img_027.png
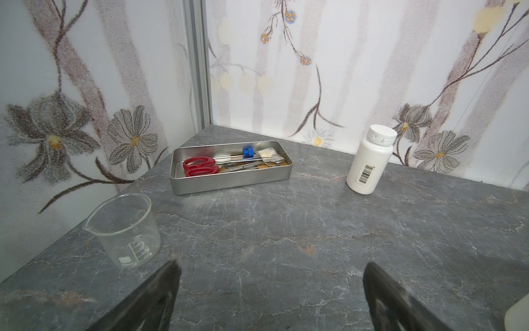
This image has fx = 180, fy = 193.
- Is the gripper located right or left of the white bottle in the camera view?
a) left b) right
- a
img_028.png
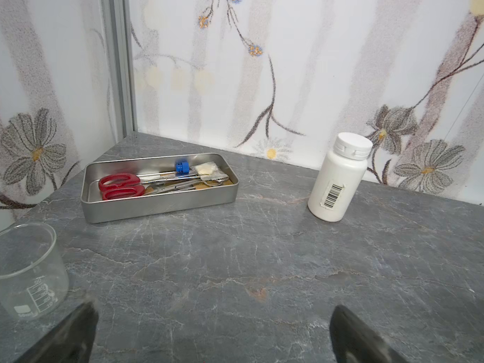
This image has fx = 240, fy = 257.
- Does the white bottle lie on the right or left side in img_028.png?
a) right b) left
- a
